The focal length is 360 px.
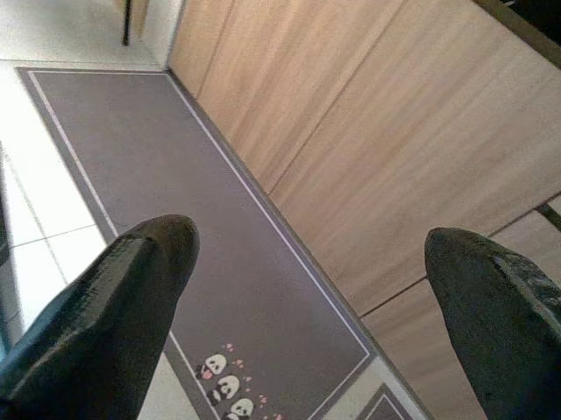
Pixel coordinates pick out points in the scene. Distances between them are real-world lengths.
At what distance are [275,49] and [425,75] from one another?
422 mm

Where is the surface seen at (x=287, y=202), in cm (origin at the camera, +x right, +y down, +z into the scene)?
(1.9, -1.1, 107.0)

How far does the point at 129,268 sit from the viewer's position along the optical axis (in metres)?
0.067

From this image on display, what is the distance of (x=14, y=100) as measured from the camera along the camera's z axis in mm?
1060

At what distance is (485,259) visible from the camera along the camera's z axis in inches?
2.91

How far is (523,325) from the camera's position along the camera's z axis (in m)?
0.064

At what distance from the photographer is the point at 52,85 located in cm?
112.4

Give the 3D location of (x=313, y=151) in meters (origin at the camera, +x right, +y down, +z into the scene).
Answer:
(0.086, -0.144, 0.944)

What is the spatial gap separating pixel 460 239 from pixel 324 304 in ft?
3.263

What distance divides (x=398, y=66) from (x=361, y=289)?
0.558 m

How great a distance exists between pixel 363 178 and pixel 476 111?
29.0 centimetres

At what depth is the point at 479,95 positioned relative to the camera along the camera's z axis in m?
0.626

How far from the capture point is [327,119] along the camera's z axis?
0.889 metres

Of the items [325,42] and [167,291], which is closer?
[167,291]

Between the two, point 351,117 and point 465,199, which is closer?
point 465,199

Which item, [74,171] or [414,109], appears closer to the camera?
[414,109]

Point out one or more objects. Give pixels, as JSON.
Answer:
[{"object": "grey mat", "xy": [175, 175]}]

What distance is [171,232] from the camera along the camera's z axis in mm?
85
